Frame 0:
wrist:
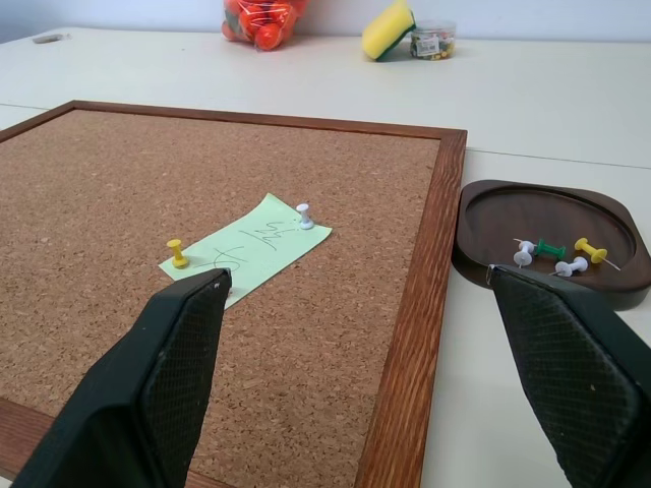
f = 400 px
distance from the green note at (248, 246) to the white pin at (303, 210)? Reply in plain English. As the crow flies, the green note at (248, 246) to the white pin at (303, 210) is 3.4 centimetres.
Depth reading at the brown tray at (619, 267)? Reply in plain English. From where the picture was taken, the brown tray at (619, 267) is about 18.2 centimetres away.
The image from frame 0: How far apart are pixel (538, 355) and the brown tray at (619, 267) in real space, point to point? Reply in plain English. Between pixel (538, 355) and the brown tray at (619, 267), the distance is 14.0 centimetres.
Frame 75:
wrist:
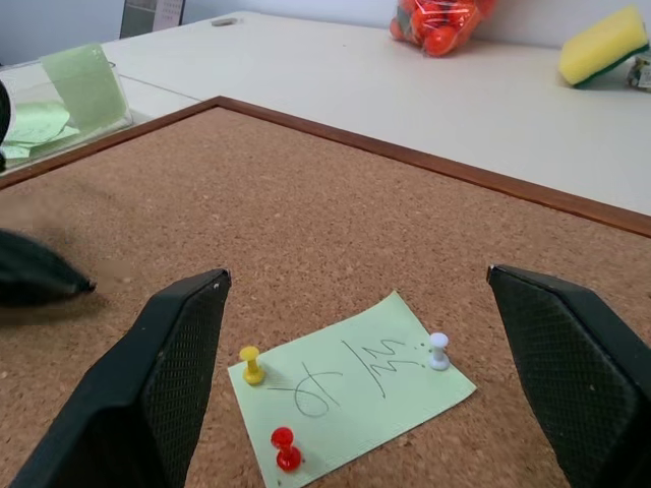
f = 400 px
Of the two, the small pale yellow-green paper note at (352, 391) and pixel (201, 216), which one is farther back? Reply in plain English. From the camera's viewpoint, the farther of the small pale yellow-green paper note at (352, 391) and pixel (201, 216) is pixel (201, 216).
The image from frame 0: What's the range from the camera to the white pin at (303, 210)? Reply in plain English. Relative to the camera, the white pin at (303, 210) sits at a depth of 20.9 centimetres.
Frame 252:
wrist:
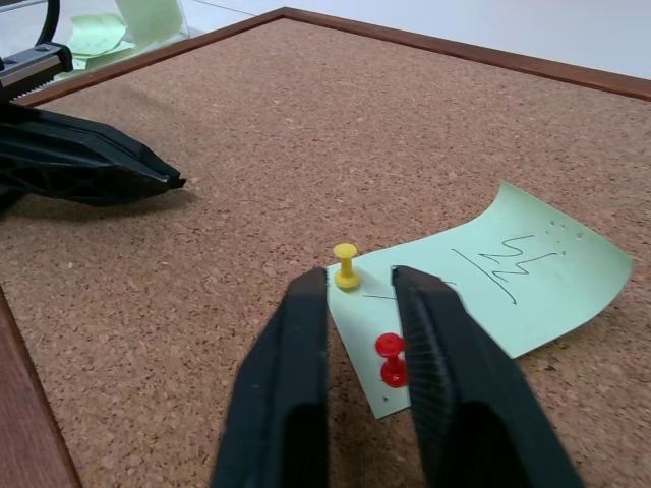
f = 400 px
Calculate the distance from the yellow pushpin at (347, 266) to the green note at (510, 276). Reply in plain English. Between the yellow pushpin at (347, 266) and the green note at (510, 276), the distance is 4.8 centimetres.
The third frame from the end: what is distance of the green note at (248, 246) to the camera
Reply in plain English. The depth of the green note at (248, 246) is 20.4 centimetres.
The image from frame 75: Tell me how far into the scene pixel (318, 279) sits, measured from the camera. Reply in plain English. Looking through the camera, pixel (318, 279) is about 18.4 centimetres away.
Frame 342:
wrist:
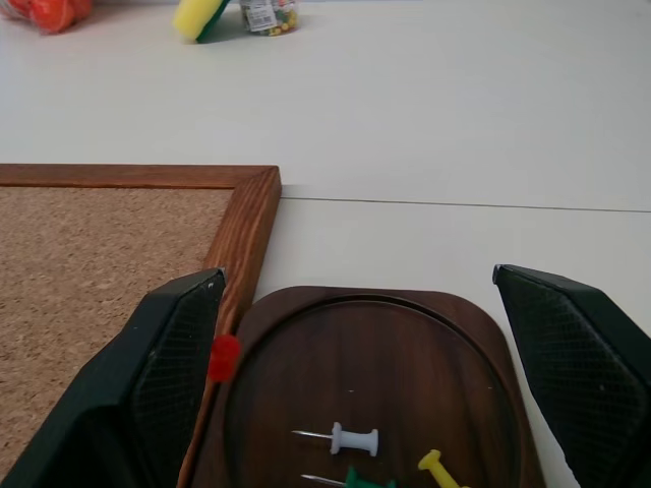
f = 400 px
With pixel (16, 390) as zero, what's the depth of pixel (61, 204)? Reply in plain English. From the camera, pixel (61, 204) is more distant than pixel (16, 390) by 6.7 centimetres.
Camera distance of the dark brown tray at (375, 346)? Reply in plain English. The distance between the lens and the dark brown tray at (375, 346) is 13.2 centimetres.
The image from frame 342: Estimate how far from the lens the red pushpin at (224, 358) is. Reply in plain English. The distance between the lens and the red pushpin at (224, 358) is 12.0 centimetres.
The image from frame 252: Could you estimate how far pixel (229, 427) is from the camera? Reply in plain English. Pixel (229, 427) has a depth from the camera of 5.7 centimetres.
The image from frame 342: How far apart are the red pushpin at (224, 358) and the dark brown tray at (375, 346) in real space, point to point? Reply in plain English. As the crow flies, the red pushpin at (224, 358) to the dark brown tray at (375, 346) is 4.9 centimetres.
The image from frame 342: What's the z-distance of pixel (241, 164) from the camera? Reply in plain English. Relative to the camera, pixel (241, 164) sits at a depth of 22.3 centimetres.
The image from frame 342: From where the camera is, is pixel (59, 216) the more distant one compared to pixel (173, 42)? No.
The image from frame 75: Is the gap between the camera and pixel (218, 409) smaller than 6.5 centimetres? No.
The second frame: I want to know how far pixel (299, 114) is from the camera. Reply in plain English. Pixel (299, 114) sits 36.5 centimetres from the camera.
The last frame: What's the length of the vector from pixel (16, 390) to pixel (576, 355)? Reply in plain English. The actual distance between pixel (16, 390) and pixel (576, 355) is close to 15.0 centimetres.
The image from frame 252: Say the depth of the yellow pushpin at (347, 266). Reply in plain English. Relative to the camera, the yellow pushpin at (347, 266) sits at a depth of 11.6 centimetres.
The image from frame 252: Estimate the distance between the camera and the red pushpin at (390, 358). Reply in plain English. The red pushpin at (390, 358) is at a depth of 9.9 centimetres.
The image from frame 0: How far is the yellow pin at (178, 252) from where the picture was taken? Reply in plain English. From the lens, the yellow pin at (178, 252) is about 19.1 centimetres away.
